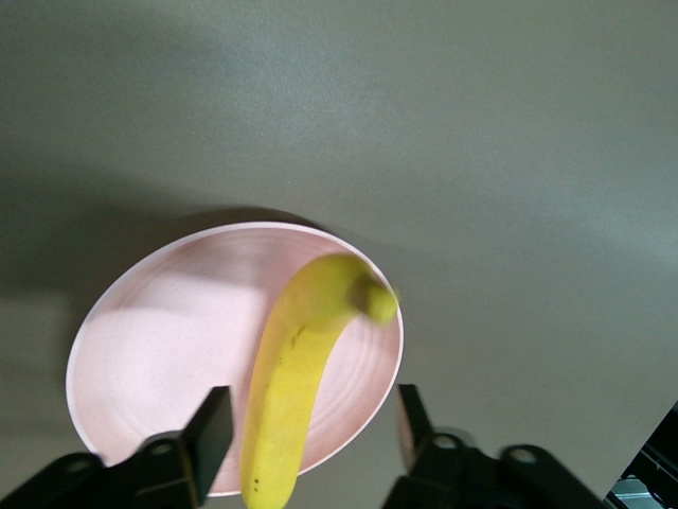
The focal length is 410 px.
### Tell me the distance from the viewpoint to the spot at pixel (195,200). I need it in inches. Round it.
Roughly 8 inches.

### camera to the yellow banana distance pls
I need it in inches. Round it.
It's 9 inches away.

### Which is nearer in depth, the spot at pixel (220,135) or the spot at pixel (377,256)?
The spot at pixel (220,135), it seems.

